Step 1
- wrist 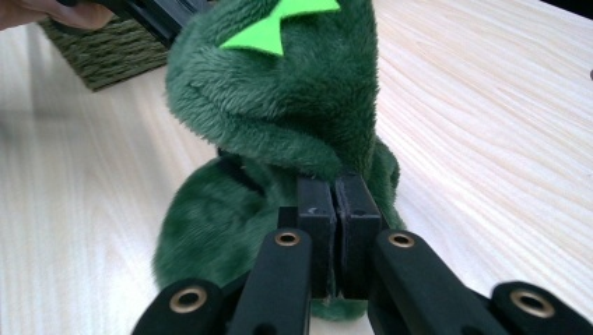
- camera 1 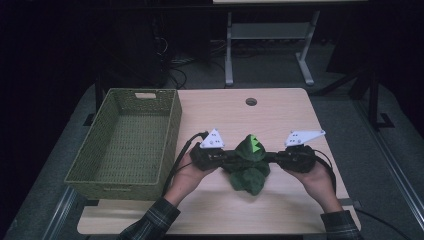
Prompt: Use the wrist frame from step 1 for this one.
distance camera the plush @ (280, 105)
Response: 0.085 m

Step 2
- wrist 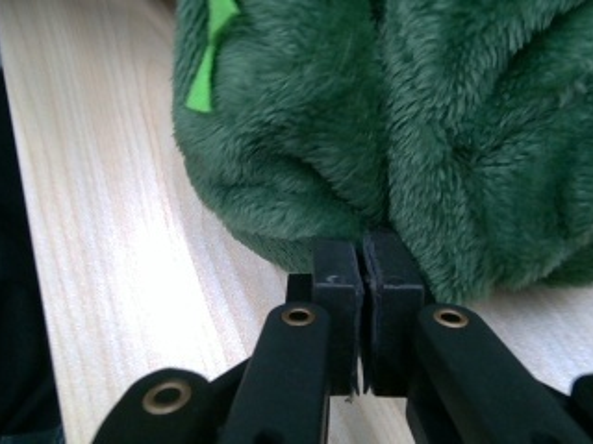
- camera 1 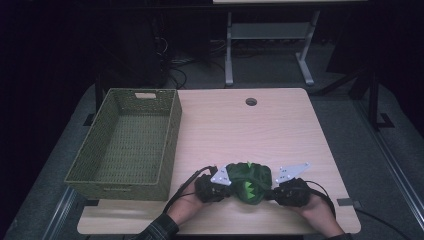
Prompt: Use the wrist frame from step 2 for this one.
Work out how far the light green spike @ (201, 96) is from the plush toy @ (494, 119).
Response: 0.070 m

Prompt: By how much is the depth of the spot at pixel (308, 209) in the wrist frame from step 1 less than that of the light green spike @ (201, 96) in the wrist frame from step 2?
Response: 0.020 m

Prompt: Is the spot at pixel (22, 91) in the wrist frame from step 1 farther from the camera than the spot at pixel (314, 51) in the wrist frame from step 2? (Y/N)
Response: Y

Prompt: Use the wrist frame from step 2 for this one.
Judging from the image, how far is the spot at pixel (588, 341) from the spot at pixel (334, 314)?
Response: 0.084 m

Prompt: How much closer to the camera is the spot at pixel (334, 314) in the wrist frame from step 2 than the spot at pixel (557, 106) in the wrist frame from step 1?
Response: 0.188 m

